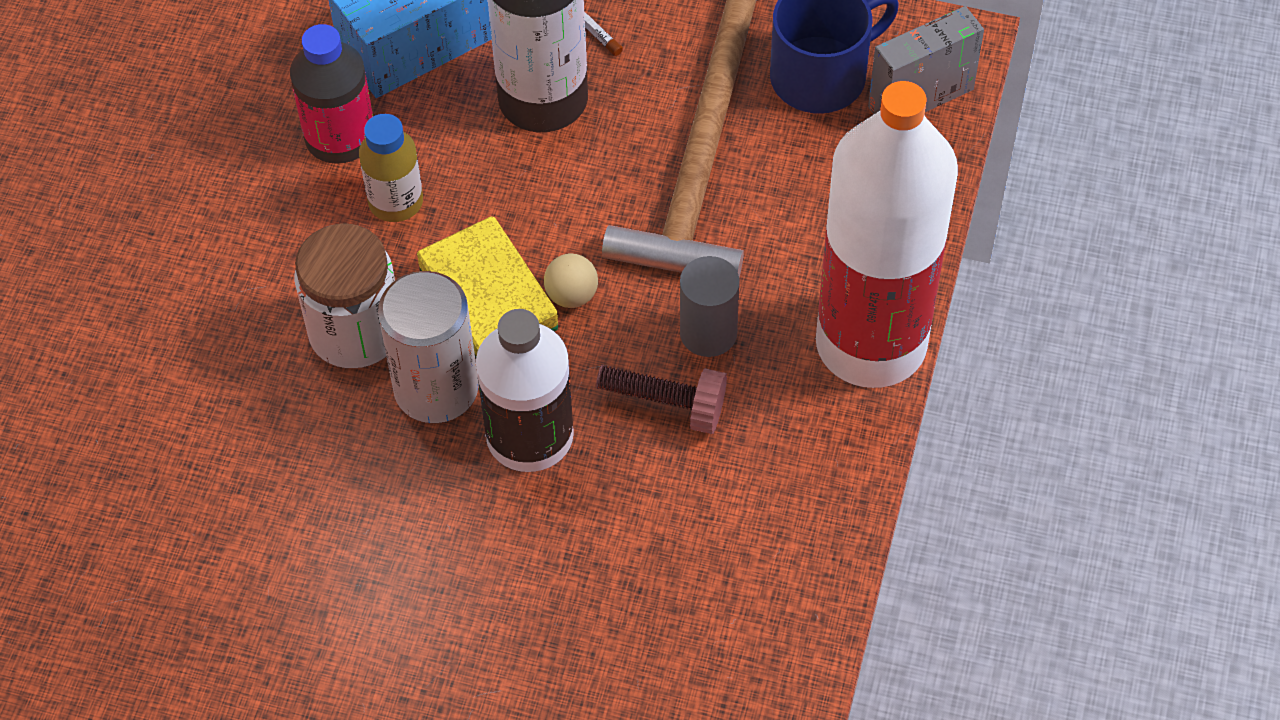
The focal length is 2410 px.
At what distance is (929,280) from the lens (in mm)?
1762

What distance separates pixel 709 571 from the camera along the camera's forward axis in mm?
1789

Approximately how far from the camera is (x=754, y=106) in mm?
2011

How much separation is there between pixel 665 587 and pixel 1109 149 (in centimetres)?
130.2

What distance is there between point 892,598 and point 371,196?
2.955 feet

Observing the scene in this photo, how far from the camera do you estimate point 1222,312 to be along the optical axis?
9.079 feet

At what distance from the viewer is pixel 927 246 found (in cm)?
171.4

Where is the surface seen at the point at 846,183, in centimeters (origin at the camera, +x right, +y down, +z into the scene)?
(14.4, -12.3, 167.7)

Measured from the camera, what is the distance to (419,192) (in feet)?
6.386

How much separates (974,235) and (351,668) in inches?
48.51

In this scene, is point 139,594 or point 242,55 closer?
point 139,594

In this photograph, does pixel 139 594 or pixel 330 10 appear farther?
pixel 330 10

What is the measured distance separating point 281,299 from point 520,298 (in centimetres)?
19.5

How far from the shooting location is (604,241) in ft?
6.278

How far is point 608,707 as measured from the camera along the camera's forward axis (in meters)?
1.734

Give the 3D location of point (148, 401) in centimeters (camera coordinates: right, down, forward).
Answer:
(-38.2, 3.2, 187.1)

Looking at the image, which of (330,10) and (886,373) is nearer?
(886,373)
